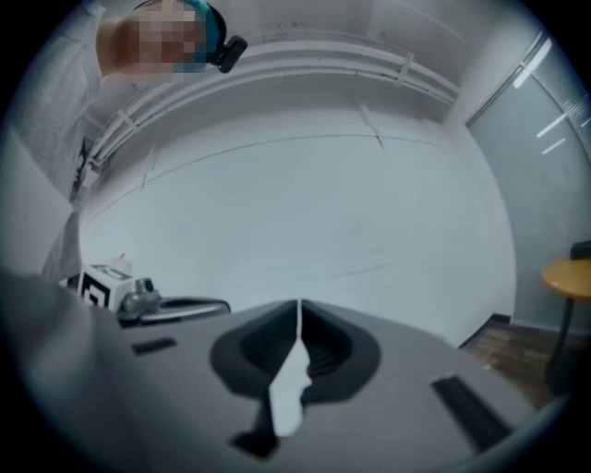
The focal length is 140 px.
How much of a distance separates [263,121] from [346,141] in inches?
32.41

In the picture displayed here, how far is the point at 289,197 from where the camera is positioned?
3.028 feet

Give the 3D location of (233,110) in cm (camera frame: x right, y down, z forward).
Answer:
(-73.3, -139.7, 120.9)

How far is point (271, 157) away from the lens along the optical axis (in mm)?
993

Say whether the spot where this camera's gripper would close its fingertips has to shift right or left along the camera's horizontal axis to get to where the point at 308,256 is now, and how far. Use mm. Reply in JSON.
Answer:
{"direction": "right", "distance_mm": 78}

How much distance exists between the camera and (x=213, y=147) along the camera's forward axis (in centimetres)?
104.8

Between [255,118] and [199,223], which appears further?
[255,118]

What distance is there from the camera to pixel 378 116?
3.733ft

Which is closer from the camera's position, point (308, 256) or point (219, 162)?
point (308, 256)

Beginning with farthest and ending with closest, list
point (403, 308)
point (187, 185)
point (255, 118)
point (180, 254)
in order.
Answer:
point (255, 118) > point (187, 185) > point (180, 254) > point (403, 308)

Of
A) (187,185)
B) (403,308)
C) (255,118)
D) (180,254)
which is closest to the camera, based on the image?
(403,308)

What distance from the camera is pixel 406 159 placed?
3.200 ft

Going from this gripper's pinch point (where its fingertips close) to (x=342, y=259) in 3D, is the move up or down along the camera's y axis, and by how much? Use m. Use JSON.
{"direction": "down", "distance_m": 0.113}

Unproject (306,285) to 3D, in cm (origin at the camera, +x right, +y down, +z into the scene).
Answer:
(5.3, 31.8, 81.0)

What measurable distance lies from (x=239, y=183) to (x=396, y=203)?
1170mm

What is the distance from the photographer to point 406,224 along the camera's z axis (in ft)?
2.82

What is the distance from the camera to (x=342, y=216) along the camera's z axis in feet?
2.92

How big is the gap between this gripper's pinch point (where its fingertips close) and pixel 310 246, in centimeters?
75.6

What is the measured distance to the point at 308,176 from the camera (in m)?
0.95

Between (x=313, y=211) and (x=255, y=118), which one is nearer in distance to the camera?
(x=313, y=211)

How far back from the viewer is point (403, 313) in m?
0.74

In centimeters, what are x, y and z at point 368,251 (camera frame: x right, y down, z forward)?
(46.1, 12.5, 83.7)

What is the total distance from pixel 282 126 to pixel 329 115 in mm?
491

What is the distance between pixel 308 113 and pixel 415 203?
4.232 ft

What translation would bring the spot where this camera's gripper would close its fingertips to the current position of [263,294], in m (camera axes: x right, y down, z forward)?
(-0.200, 0.327, 0.697)

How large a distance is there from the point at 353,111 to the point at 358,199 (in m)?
1.11

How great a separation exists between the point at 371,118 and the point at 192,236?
195.6cm
